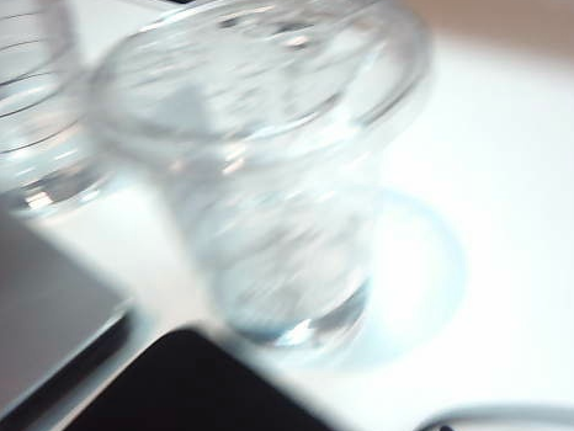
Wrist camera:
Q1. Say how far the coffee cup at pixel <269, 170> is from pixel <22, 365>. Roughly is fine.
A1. Around 12 centimeters, point to point.

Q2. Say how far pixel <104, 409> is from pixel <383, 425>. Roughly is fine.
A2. Around 10 centimeters, point to point.

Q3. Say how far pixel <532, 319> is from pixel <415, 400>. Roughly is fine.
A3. Around 6 centimeters, point to point.

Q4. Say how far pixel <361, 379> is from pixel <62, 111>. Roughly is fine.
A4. Around 18 centimeters, point to point.

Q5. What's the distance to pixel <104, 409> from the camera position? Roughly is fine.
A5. Somewhere near 20 centimeters.

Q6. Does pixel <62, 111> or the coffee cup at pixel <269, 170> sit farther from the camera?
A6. Farther: pixel <62, 111>

